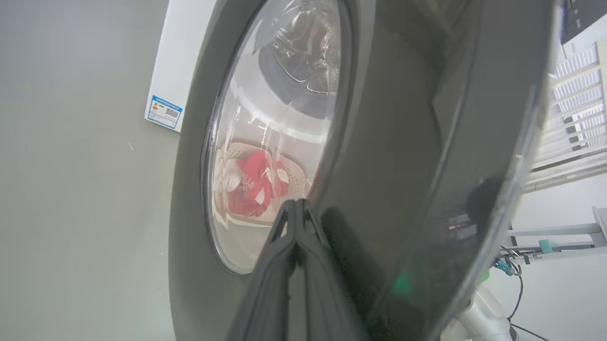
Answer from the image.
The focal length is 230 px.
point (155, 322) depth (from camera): 52 cm
